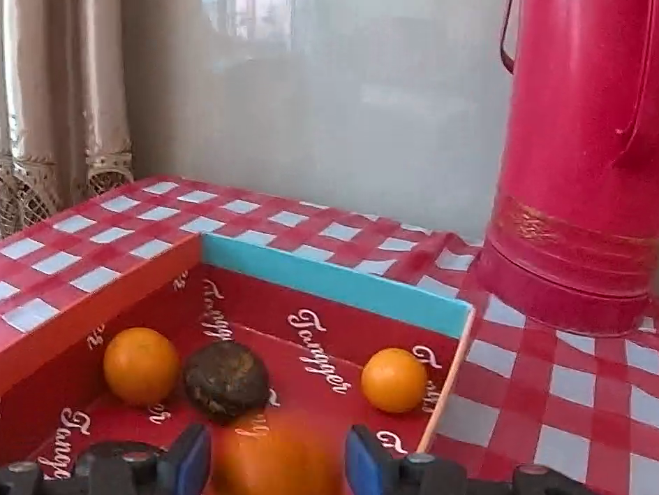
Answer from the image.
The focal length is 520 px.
Input: If y coordinates were measured upward from the bottom edge of the photo, which of the small orange near <142, 366> or the red thermos would have the larger y?
A. the small orange
B. the red thermos
Output: B
Input: To find the small orange near <142, 366> in a copy of this photo flipped top-to-bottom, should you look on the right or left?
A. right
B. left
Output: B
Input: Rotate this picture by 180°. Which side is the red thermos on relative to the dark wrinkled fruit near <225, 382>, left or right?
A. right
B. left
Output: B
Input: If the red thermos were moved slightly rightward in the frame, would it get farther from the small orange near <142, 366> in the image?
A. no
B. yes
Output: B
Input: To look directly at the red box near <26, 352>, should a person sharing the camera's viewpoint turn left or right?
A. right
B. left
Output: B
